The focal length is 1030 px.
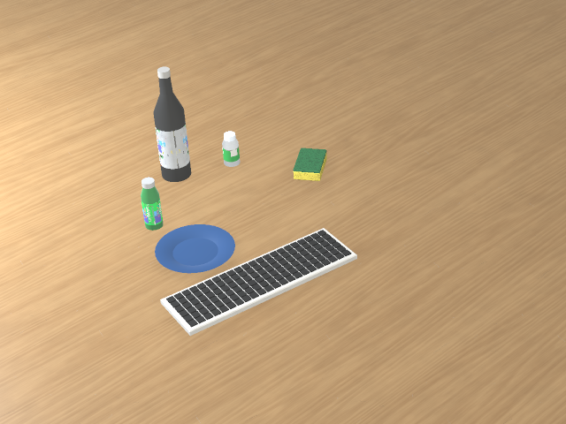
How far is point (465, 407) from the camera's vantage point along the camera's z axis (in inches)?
76.58

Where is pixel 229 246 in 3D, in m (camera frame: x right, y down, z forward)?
(-0.123, 0.078, 2.370)

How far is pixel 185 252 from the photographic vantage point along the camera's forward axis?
237.3 centimetres

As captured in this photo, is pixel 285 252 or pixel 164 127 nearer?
pixel 285 252

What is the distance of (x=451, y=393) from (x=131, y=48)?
1747 millimetres

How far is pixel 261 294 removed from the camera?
2.218 metres

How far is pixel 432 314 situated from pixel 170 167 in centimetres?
80.8

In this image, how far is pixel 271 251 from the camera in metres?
2.345

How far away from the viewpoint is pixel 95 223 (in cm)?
248.7

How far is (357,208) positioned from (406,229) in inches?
5.63

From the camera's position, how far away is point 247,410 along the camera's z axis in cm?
196.5

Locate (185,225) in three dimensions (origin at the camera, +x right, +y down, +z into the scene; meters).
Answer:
(-0.234, 0.033, 2.465)

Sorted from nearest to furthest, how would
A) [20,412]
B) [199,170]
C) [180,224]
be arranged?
[20,412] < [180,224] < [199,170]

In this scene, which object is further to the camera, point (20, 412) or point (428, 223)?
point (428, 223)

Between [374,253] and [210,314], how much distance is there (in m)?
0.418

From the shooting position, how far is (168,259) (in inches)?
92.27

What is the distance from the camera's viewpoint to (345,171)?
2625mm
